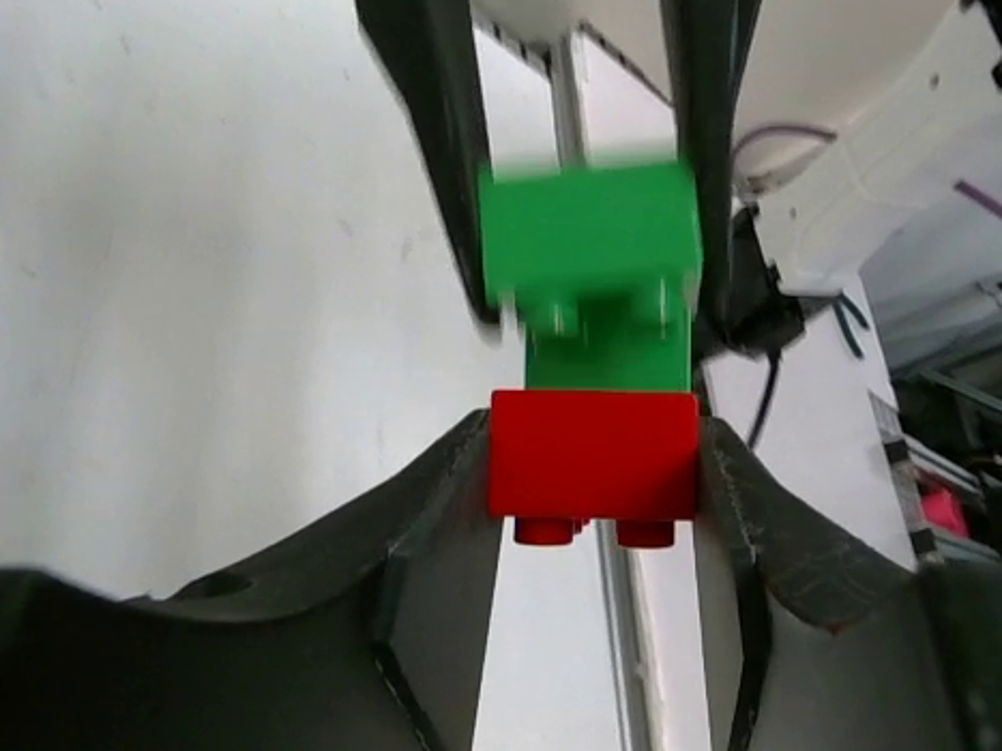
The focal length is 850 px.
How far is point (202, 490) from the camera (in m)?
0.33
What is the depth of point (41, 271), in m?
0.31
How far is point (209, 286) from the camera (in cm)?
36.2
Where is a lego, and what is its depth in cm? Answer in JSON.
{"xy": [580, 458], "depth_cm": 12.6}
